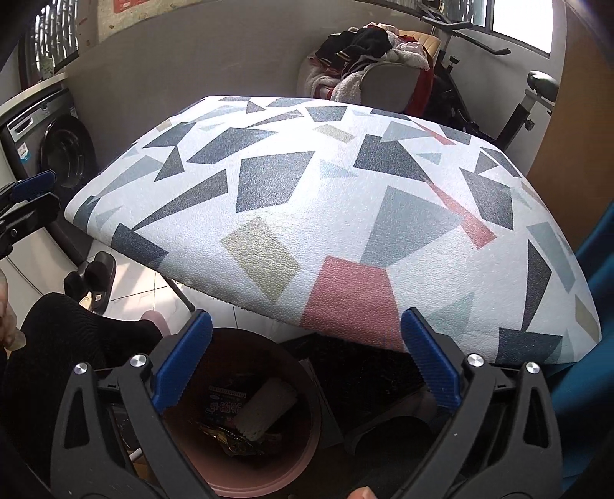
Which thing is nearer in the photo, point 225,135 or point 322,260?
point 322,260

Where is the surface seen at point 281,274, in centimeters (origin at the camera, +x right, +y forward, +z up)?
(-2.2, 20.2, -2.4)

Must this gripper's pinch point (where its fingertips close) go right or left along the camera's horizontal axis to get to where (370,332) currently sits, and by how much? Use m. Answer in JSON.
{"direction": "right", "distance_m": 0.049}

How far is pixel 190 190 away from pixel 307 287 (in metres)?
0.211

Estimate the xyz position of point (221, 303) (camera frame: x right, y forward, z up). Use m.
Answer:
(-0.278, 0.717, -0.187)

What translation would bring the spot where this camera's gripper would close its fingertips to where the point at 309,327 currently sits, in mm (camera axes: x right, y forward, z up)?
(0, 53, -29)

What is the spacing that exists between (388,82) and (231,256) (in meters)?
0.940

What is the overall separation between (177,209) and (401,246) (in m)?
0.262

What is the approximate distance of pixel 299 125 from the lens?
42.6 centimetres

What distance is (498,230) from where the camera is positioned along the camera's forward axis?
0.237 metres

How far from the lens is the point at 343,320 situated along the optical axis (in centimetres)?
17.9

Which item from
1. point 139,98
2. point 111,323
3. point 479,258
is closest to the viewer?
point 479,258

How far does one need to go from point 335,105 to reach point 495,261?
0.526m

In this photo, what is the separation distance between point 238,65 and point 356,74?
0.681 metres

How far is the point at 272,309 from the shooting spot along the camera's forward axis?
0.189 m

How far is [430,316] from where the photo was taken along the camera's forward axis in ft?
0.565

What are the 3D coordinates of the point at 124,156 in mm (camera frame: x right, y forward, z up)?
(-414, 389, 203)

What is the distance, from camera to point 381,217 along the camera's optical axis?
0.247 metres

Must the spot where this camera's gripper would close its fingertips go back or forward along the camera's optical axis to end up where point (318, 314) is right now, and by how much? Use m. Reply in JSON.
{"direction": "forward", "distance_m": 0.054}

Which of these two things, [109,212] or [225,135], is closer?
[109,212]

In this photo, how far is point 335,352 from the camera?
613 millimetres

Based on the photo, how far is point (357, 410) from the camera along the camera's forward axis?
48.8cm

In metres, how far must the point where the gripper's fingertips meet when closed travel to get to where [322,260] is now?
0.086

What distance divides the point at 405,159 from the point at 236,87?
1.165 meters

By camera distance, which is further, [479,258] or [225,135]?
[225,135]

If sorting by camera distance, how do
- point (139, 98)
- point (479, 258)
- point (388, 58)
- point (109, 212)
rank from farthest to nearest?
point (139, 98) → point (388, 58) → point (109, 212) → point (479, 258)

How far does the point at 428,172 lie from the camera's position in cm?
31.9
